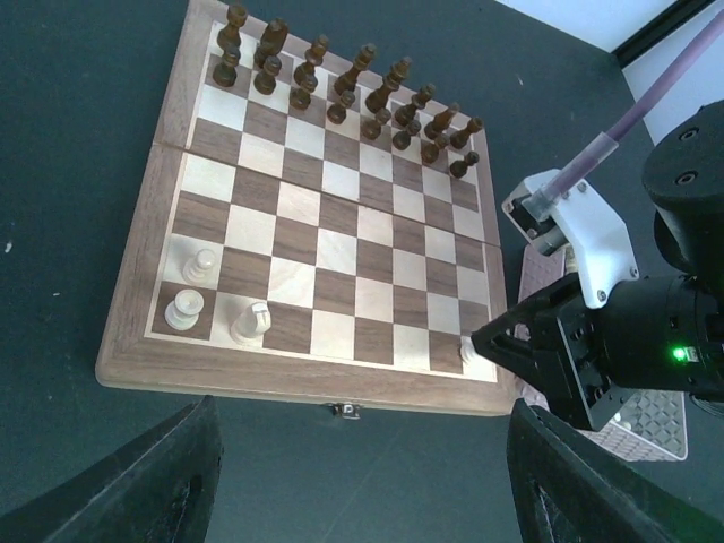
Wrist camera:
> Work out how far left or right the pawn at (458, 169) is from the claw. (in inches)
It's 3.1 inches to the right.
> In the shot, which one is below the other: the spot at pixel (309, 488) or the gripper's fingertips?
The spot at pixel (309, 488) appears below the gripper's fingertips in the shot.
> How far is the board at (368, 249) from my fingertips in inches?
Around 9.2 inches, I'd say.
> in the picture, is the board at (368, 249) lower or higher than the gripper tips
The board at (368, 249) is higher in the picture.
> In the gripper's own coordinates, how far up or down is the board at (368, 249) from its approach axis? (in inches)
Move the gripper 2.1 inches down.
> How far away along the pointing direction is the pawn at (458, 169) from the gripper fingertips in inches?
Approx. 12.8 inches.
